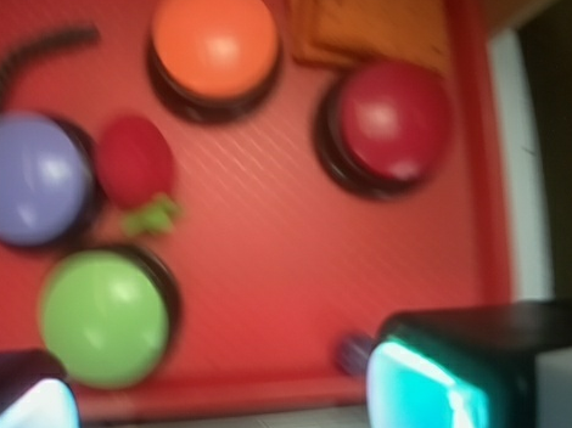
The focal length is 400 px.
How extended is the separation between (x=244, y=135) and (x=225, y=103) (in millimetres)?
29

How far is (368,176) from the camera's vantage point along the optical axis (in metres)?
0.252

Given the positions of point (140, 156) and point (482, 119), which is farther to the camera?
point (482, 119)

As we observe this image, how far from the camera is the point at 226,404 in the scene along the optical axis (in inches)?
9.21

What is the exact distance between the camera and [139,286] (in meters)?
0.213

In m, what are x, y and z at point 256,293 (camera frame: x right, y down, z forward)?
(-0.018, 0.050, 0.253)

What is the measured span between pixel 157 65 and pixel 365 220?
0.162m

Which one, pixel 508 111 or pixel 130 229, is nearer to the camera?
pixel 130 229

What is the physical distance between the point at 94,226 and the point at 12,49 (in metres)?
0.129

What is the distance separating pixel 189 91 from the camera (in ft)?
0.748

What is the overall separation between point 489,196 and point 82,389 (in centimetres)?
28.8

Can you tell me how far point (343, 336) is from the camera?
26.2cm

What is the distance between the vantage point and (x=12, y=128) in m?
0.206

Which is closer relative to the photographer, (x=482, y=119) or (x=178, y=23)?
(x=178, y=23)

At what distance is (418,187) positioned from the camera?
0.280 meters

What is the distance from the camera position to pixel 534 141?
1.008 ft

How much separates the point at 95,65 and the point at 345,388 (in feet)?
0.856

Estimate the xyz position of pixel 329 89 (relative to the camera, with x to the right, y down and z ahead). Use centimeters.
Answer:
(2.7, -7.7, 25.5)

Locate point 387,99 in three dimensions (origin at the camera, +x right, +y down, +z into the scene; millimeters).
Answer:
(59, -66, 243)

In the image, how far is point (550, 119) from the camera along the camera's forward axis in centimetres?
30.9

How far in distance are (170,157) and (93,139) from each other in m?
0.054
